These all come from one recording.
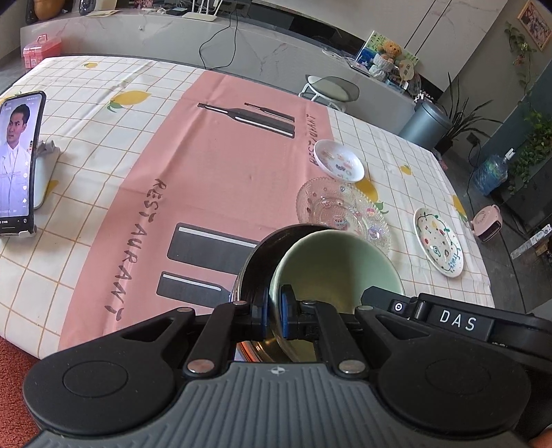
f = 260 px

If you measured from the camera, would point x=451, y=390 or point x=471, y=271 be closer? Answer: Looks like point x=451, y=390.
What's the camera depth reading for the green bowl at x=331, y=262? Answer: The depth is 175 millimetres.
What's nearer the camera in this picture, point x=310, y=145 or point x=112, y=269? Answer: Closer: point x=112, y=269
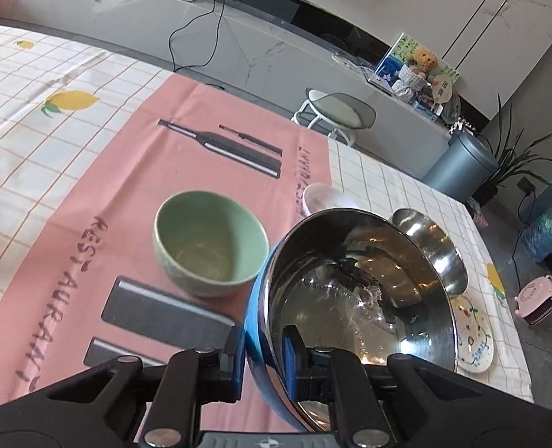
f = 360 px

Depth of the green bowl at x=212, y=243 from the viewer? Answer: It's roughly 317 millimetres from the lens.
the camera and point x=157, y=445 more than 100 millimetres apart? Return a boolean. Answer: false
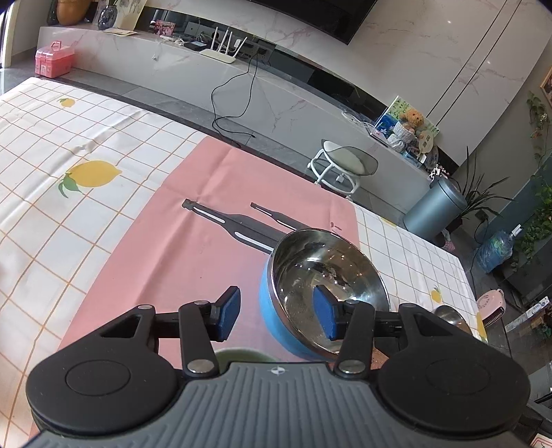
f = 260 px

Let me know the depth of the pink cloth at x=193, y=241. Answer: The depth is 259 millimetres.
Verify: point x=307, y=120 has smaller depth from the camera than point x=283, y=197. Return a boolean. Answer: false
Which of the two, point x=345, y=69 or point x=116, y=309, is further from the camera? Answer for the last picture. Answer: The farther one is point x=345, y=69.
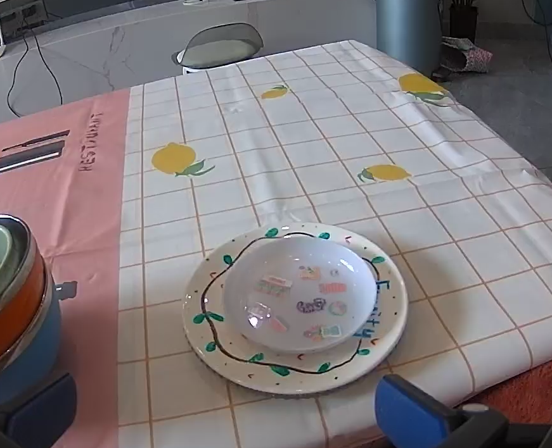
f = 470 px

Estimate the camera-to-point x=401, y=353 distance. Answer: 282 millimetres or so.
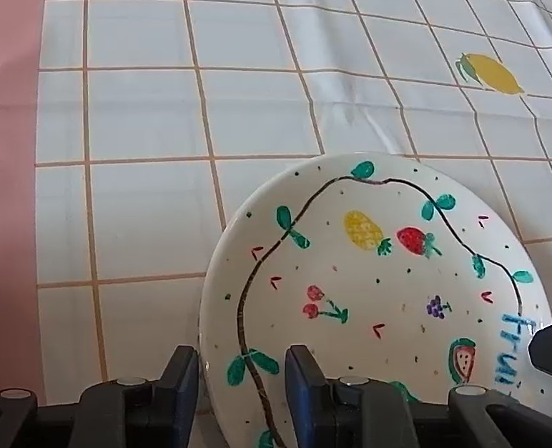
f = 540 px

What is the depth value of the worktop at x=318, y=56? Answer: Looks like 252 millimetres.
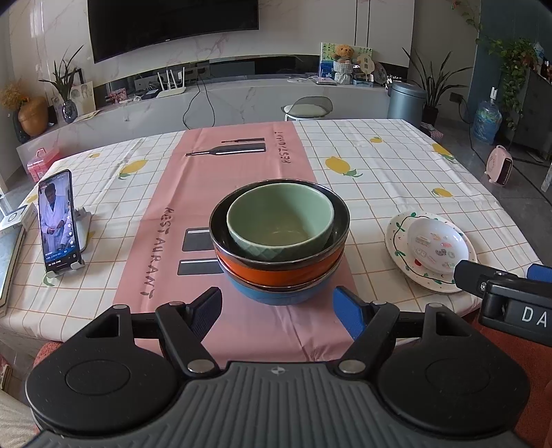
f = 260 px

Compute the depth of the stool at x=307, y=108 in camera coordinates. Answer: Roughly 1301 millimetres from the viewpoint.
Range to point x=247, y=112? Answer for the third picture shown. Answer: The depth is 1300 millimetres.
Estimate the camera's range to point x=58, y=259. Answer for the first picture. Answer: Looks like 186 millimetres.
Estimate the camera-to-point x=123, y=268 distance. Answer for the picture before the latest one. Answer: The depth is 178 millimetres.
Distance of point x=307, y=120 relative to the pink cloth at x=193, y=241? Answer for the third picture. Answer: About 1219 millimetres apart.
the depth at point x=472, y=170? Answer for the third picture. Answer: Close to 1473 millimetres.
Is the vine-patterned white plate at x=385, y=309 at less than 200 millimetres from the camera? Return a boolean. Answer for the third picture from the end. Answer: false
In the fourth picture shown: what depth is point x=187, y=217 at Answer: It's about 407 millimetres away.
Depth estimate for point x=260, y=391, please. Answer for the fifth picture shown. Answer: It's roughly 163 millimetres from the lens.
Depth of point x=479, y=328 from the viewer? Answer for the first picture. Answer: Maybe 89 millimetres.
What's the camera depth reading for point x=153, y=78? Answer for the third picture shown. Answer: Depth: 1187 millimetres.
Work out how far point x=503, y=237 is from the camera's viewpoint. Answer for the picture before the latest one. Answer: The depth is 210 millimetres.
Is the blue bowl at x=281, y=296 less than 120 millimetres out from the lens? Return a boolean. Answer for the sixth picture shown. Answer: false
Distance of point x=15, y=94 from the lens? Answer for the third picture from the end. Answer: I'd estimate 1504 millimetres.
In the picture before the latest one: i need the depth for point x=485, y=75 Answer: Maybe 291 millimetres.
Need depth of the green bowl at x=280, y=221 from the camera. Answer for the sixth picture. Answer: Estimated at 274 millimetres.
